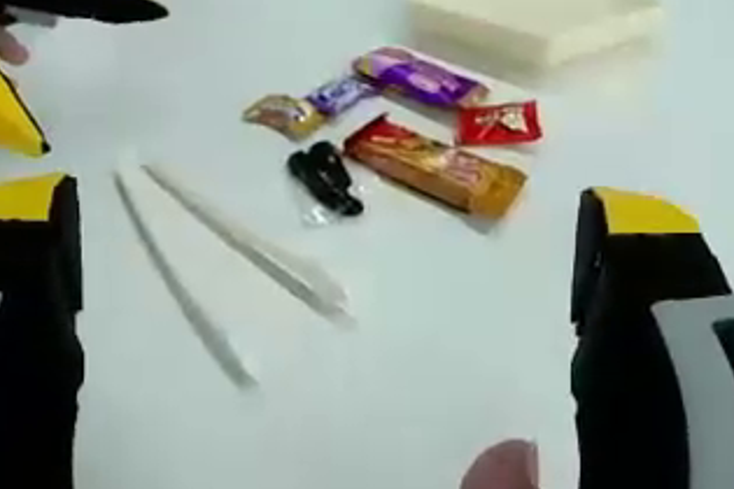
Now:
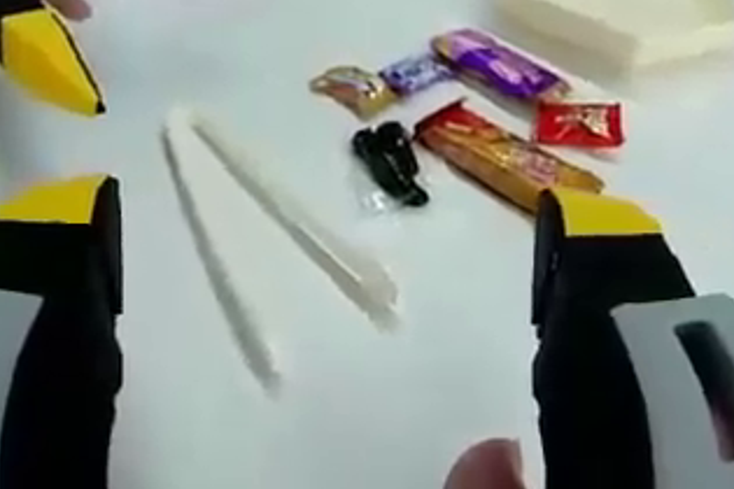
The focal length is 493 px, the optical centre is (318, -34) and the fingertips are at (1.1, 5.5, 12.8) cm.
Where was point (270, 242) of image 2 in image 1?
[224, 261]
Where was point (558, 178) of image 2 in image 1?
[479, 175]
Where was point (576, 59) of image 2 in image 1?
[493, 62]
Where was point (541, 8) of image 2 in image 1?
[457, 18]
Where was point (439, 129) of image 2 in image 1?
[366, 143]
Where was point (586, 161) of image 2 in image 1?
[506, 157]
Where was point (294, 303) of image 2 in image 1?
[254, 313]
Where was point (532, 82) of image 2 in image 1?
[450, 90]
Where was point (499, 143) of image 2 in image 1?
[423, 150]
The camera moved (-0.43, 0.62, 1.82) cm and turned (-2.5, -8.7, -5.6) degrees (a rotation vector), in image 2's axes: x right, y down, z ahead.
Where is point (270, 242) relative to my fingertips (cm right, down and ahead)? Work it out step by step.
Same point in image 1: (224, 261)
Lens distortion: too large to triangulate
Depth by eye ≈ 16.1 cm
Right of the camera ≈ -1.8 cm
Down from the camera ≈ 10.2 cm
Offset = (right, down, depth) - fingertips = (-1.8, 10.2, 16.1) - (1.1, 5.5, 12.8) = (-2.9, 4.7, 3.3) cm
Would closing now pinch that exact spot? no
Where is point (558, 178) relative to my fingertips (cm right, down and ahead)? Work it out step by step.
Same point in image 1: (479, 175)
Lens distortion: too large to triangulate
Depth by eye ≈ 16.7 cm
Right of the camera ≈ 9.5 cm
Down from the camera ≈ 8.5 cm
Offset = (right, down, depth) - fingertips = (9.5, 8.5, 16.7) - (1.1, 5.5, 12.8) = (8.4, 3.0, 3.9) cm
Would closing now pinch that exact spot? no
